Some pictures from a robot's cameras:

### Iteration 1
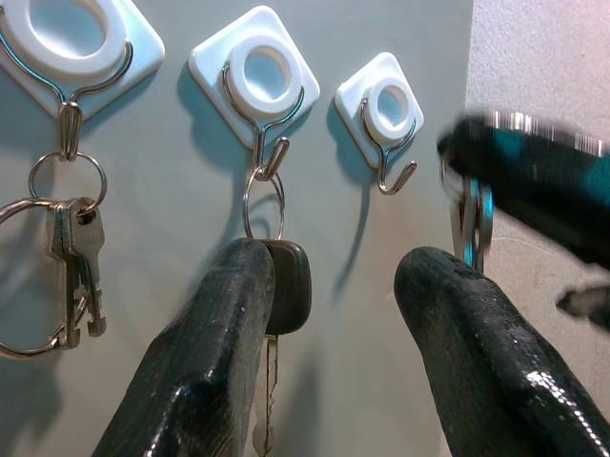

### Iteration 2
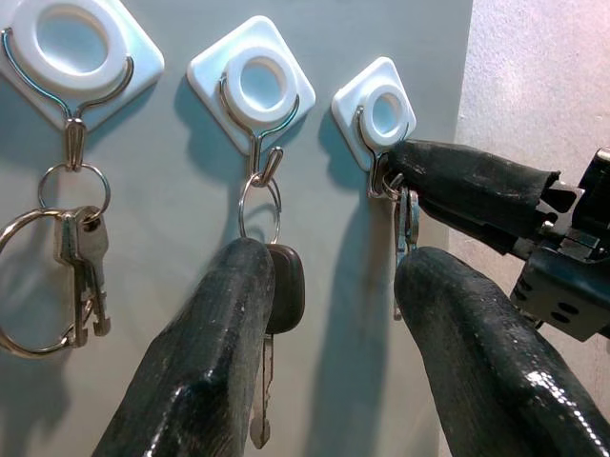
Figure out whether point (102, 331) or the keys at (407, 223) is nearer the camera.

Closer: point (102, 331)

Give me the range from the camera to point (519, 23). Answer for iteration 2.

Maybe 0.258 meters.

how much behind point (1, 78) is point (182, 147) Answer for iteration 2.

0.031 meters.

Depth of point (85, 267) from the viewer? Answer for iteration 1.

The camera is 0.112 meters from point (85, 267).

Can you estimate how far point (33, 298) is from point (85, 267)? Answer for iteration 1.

Approximately 0.016 meters.

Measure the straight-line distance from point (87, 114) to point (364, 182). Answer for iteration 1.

They're about 0.116 meters apart.

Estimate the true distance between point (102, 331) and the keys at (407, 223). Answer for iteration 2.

That's roughly 0.123 meters.

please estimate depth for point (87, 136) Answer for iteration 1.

Depth: 0.119 meters.

